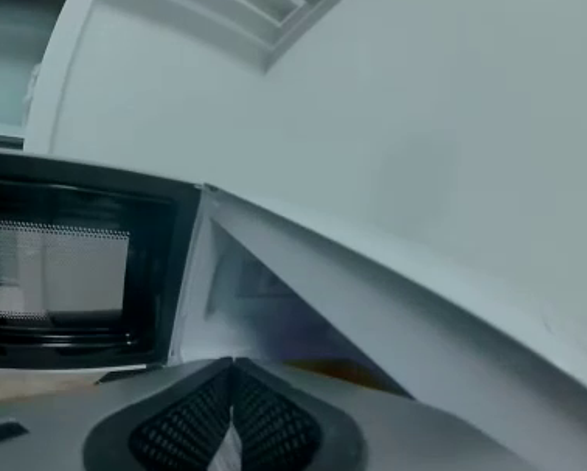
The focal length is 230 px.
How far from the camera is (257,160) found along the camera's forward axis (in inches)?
43.91

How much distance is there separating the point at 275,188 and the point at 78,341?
2.981 feet

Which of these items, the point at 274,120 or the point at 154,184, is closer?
the point at 154,184

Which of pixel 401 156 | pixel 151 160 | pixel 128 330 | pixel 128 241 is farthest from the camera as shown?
pixel 151 160

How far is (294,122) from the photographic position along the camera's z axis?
0.970m

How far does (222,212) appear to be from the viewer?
186 millimetres

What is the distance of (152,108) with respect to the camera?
2.718 feet

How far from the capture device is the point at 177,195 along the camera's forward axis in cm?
20.3

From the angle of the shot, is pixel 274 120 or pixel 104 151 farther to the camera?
pixel 274 120

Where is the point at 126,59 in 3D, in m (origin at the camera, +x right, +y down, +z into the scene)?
(-0.648, -0.756, 0.676)

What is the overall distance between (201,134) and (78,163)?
1.026 meters

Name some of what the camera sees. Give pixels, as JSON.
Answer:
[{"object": "black door window", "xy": [24, 261]}]

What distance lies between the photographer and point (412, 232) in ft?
2.120

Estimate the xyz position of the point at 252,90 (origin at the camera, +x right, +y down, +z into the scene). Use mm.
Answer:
(-189, -778, 1132)

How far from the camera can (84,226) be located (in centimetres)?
16.1

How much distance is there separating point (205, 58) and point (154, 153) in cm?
53.1

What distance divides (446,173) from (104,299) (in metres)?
0.770

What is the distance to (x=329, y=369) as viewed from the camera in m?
0.257
